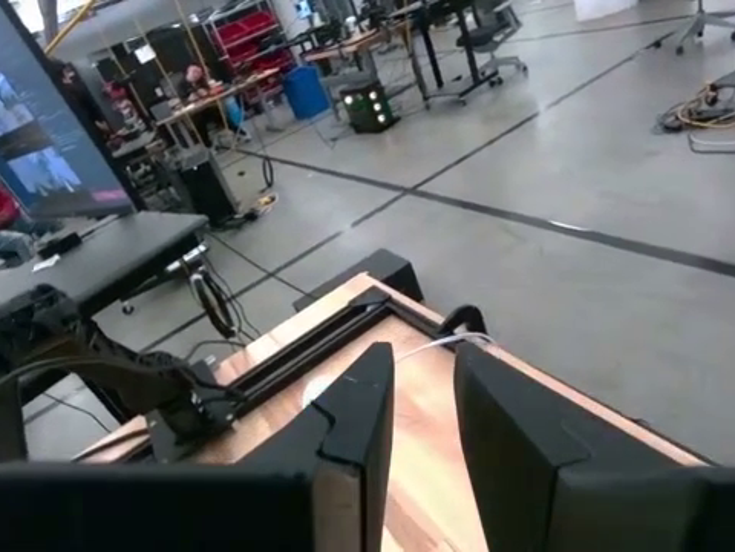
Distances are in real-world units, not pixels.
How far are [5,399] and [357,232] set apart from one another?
300.1 cm

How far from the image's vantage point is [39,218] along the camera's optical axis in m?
1.38

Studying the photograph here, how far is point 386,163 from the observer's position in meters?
4.29

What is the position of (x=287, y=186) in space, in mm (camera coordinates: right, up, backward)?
(-757, 849, -4719)

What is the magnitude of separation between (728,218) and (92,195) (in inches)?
95.06

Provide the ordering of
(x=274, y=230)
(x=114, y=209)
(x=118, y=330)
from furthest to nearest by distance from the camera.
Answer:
(x=274, y=230) → (x=118, y=330) → (x=114, y=209)

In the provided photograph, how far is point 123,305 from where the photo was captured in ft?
11.70

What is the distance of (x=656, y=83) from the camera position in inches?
145.56

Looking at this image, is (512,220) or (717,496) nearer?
(717,496)

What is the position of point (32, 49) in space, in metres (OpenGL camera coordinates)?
(-0.557, 0.377, -0.831)

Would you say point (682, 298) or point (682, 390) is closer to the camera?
point (682, 390)

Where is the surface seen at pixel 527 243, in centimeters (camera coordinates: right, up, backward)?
(81.9, 16.9, -252.3)

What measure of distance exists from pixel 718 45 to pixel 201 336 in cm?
445.3

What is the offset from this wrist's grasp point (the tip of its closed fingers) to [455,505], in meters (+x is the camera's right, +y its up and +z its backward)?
(0.082, -0.226, -0.418)

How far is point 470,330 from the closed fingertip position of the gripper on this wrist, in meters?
0.65

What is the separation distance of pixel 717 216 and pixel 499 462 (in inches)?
102.66

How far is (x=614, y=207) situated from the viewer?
8.232 ft

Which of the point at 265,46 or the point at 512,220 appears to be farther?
the point at 265,46

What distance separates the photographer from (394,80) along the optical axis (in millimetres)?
5667

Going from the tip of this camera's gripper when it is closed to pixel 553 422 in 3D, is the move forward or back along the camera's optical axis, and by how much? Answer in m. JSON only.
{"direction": "back", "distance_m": 0.040}

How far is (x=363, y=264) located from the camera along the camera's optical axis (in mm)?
2438

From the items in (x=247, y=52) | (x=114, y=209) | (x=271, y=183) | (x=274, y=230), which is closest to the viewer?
(x=114, y=209)

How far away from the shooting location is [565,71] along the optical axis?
471.7 centimetres

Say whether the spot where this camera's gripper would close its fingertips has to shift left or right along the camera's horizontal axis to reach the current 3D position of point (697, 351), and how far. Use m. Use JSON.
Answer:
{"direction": "right", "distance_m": 1.089}

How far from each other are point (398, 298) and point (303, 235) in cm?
277.7

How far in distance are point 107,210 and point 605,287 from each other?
1840 mm

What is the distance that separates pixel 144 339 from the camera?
3.02 meters
